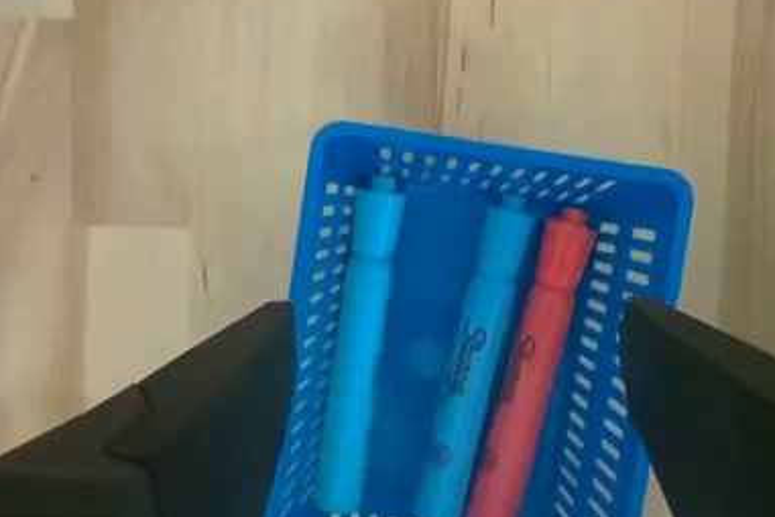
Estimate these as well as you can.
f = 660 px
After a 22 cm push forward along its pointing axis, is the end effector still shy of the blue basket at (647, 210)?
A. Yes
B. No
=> B.
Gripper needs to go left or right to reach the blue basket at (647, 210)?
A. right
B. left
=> A.
